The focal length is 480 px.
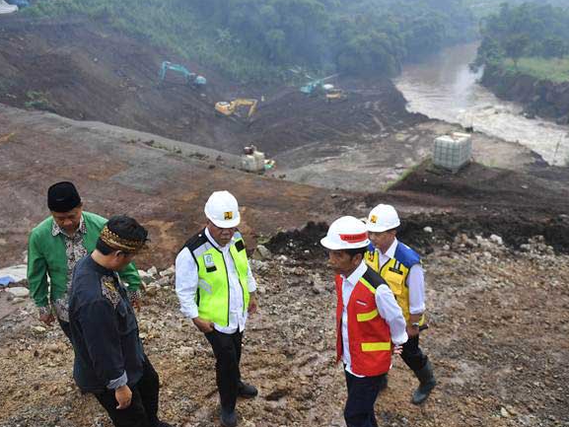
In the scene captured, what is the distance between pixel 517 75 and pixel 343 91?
1120 centimetres

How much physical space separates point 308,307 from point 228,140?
17257 mm

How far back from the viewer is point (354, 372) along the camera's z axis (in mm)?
2868

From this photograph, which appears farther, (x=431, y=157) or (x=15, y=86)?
(x=15, y=86)

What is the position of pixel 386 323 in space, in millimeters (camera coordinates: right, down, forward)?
(600, 651, 2806)

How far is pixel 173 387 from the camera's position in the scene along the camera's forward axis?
3879 millimetres

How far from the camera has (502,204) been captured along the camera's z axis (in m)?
9.24

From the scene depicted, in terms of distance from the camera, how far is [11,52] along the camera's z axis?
2024 centimetres

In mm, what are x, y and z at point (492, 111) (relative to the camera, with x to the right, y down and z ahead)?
(12083, -5899, 27479)

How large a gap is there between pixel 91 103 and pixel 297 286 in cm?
1691

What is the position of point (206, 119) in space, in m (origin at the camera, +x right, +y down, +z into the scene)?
(-3.68, -4.43, 22.67)

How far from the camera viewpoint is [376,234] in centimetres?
333

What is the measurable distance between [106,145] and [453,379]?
34.9 ft

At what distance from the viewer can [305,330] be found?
192 inches

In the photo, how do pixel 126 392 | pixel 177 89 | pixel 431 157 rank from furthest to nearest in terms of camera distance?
pixel 177 89 → pixel 431 157 → pixel 126 392

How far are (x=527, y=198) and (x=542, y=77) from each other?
22.3m

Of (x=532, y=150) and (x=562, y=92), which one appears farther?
(x=562, y=92)

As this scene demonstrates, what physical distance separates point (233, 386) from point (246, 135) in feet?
65.5

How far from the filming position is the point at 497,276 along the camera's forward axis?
19.6ft

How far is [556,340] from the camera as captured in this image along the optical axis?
4.73 m

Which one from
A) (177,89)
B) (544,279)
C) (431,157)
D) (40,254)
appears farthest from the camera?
(177,89)

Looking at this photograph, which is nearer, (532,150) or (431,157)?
(431,157)

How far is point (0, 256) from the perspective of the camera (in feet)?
24.7
